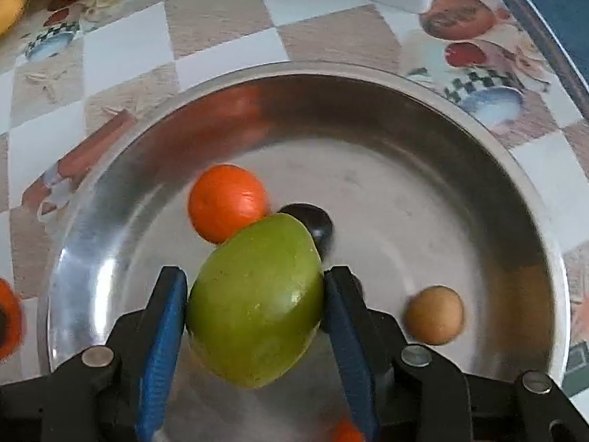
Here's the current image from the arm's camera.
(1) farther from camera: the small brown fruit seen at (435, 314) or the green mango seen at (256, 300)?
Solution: The small brown fruit.
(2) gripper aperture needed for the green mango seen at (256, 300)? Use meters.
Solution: Approx. 0.037 m.
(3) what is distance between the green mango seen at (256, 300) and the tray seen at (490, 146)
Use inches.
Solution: Approx. 4.8 in.
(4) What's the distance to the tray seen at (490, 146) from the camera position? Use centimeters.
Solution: Approx. 15.9 cm.
